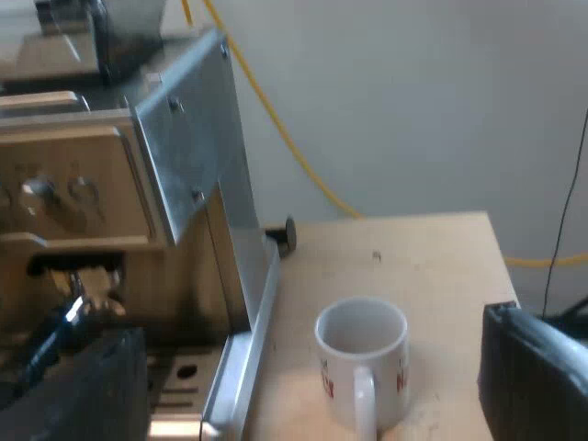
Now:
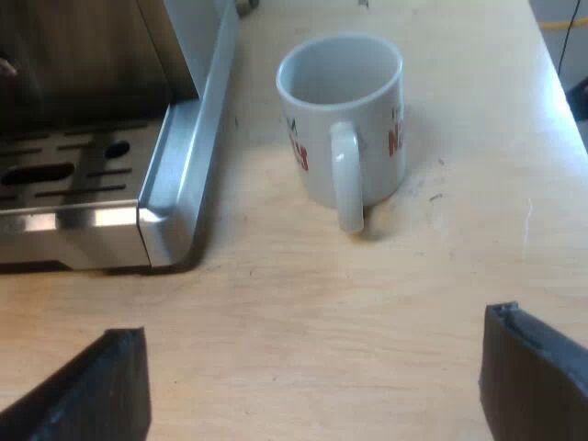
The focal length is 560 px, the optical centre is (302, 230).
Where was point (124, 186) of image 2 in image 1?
[191, 403]
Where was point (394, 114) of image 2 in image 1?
[401, 362]
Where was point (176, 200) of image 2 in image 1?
[231, 418]
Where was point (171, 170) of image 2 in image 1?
[228, 391]
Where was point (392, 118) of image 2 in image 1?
[399, 366]
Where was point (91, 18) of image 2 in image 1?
[183, 274]
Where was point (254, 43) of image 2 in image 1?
[291, 281]
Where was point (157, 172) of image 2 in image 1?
[217, 392]
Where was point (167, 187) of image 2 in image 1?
[224, 407]
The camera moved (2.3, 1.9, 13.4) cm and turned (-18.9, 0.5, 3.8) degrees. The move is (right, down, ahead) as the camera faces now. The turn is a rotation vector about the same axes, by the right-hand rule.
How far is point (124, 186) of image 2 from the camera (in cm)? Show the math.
Match in image 1: (191, 403)
Lens distortion: small
Corrected for the turn = (191, 403) rotated by (18.9, -0.5, -3.8) degrees = (196, 220)
Disparity in x = 196 − 124 = 72 px
Pixels from centre = 196 − 302 = -106 px
Depth = (focal length × move right − pixels from centre × move ahead) / disparity = (560 × 2.3 − (-106) × 13.4) / 72 = (1288 − (-1420.4)) / 72 = 2708.4 / 72 = 37.6 cm
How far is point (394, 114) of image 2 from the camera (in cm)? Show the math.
Match in image 1: (401, 362)
Lens distortion: small
Corrected for the turn = (401, 362) rotated by (18.9, -0.5, -3.8) degrees = (396, 168)
Disparity in y = 168 − 114 = 54 px
Pixels from centre = 168 − 230 = -62 px
Depth = (focal length × move down − pixels from centre × move ahead) / disparity = (560 × 1.9 − (-62) × 13.4) / 54 = (1064 − (-830.8)) / 54 = 1894.8 / 54 = 35.1 cm
